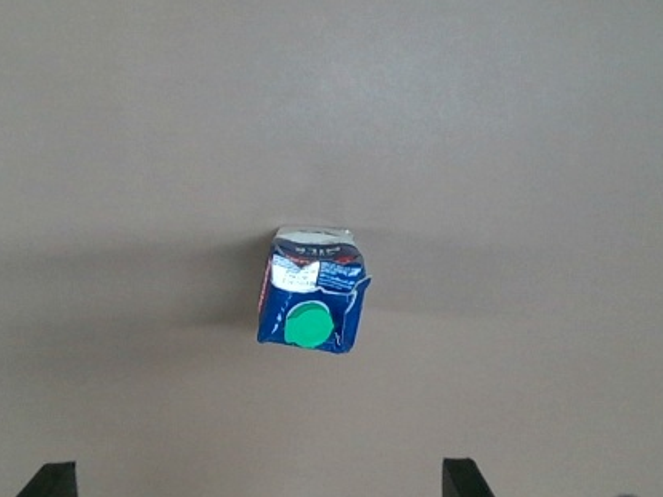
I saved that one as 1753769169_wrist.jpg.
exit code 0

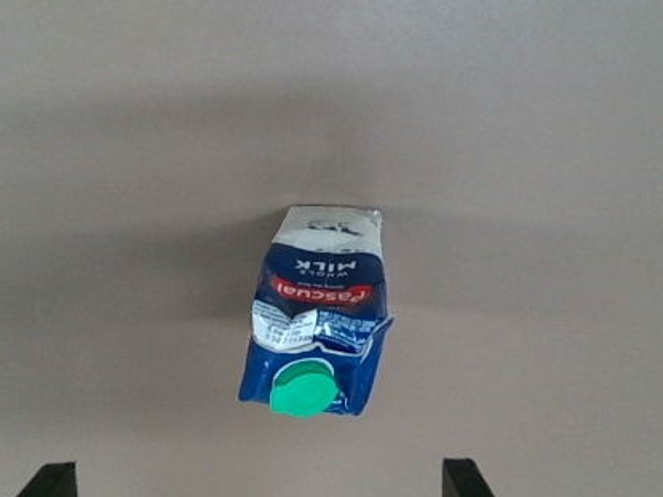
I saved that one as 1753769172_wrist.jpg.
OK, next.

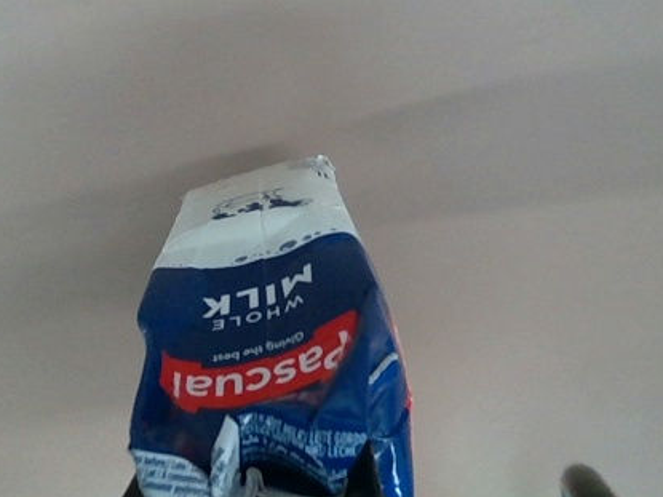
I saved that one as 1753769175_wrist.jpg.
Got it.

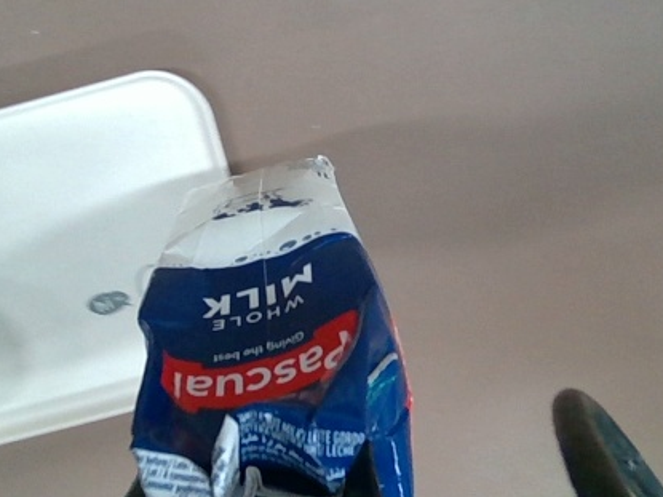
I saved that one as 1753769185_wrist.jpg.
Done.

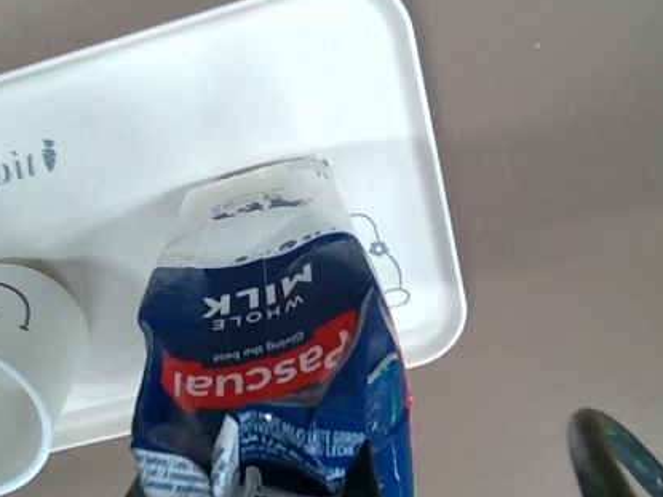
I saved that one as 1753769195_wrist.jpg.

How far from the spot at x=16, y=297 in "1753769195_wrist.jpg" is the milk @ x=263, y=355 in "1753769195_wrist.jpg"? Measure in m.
0.226 metres or so.
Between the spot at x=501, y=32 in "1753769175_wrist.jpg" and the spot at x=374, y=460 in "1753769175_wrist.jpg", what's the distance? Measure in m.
Around 0.296 metres.
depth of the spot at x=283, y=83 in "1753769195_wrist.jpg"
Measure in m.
0.304 metres from the camera.
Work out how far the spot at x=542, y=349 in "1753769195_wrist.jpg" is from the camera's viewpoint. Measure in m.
0.387 metres from the camera.
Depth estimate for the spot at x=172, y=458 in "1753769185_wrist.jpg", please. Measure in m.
0.117 metres or so.
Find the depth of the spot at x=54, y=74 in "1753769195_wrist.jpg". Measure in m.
Maybe 0.297 metres.
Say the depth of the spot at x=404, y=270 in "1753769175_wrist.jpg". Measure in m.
It's roughly 0.435 metres from the lens.
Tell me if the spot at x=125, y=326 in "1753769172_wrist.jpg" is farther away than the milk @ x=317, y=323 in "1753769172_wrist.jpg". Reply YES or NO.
YES.
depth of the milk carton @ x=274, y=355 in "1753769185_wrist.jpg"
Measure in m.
It's roughly 0.129 metres from the lens.
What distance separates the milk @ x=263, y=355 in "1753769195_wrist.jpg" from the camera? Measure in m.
Looks like 0.129 metres.
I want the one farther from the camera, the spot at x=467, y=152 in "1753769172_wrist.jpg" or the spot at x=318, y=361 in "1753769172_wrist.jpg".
The spot at x=467, y=152 in "1753769172_wrist.jpg" is the farther one.
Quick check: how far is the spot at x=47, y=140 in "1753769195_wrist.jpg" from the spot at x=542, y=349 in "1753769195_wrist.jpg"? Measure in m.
Around 0.309 metres, point to point.
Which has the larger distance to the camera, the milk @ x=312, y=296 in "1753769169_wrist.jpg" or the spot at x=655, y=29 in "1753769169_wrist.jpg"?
Farther: the spot at x=655, y=29 in "1753769169_wrist.jpg"
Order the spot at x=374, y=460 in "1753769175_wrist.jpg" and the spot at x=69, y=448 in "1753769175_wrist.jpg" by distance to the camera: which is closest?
The spot at x=374, y=460 in "1753769175_wrist.jpg" is the nearer one.
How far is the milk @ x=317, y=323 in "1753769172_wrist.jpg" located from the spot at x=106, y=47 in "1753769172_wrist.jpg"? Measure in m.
Estimated: 0.290 metres.
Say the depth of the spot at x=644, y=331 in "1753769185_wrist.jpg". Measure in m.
I'd estimate 0.487 metres.
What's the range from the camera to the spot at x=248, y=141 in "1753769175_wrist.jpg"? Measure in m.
Looks like 0.395 metres.
